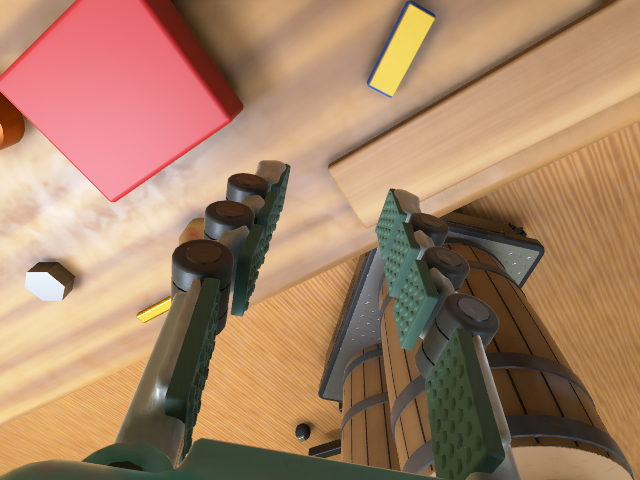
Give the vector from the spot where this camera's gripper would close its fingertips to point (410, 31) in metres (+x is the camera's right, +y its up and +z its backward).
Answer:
(0.057, 0.135, -0.106)

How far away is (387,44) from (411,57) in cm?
1.9

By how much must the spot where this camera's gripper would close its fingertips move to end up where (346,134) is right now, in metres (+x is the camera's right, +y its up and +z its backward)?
(0.016, 0.080, -0.161)

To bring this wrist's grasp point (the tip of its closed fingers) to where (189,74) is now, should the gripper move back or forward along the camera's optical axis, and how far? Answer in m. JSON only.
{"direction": "forward", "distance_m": 0.100}

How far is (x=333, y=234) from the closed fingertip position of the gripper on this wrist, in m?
0.212

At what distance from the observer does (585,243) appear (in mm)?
1197

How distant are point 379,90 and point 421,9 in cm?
5.7

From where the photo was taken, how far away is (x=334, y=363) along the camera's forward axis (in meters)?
1.316

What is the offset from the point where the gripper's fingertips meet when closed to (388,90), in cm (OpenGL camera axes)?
(4.5, 10.2, -12.6)

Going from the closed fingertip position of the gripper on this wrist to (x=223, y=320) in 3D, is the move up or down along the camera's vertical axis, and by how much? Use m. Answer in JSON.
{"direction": "down", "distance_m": 0.030}

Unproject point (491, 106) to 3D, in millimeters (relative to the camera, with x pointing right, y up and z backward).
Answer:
(130, 101, -282)

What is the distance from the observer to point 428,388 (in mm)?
98

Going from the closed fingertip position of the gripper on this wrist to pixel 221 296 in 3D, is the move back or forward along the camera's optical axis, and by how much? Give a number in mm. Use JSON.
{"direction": "back", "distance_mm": 55}

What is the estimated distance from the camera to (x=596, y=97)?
275 millimetres

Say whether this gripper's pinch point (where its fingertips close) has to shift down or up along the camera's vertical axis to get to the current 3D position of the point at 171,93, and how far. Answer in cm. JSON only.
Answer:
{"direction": "up", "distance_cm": 9.3}

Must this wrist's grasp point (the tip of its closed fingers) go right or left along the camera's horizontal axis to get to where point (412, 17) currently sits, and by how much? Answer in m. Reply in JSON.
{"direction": "right", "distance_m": 0.057}

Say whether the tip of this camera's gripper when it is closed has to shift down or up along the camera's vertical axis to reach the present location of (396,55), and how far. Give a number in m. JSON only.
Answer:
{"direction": "up", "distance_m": 0.122}

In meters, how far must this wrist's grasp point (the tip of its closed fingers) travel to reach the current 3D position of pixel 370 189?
0.180

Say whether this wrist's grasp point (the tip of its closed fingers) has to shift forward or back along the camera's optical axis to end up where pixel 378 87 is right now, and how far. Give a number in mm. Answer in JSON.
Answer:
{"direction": "forward", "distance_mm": 125}

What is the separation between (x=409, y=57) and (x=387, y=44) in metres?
0.018
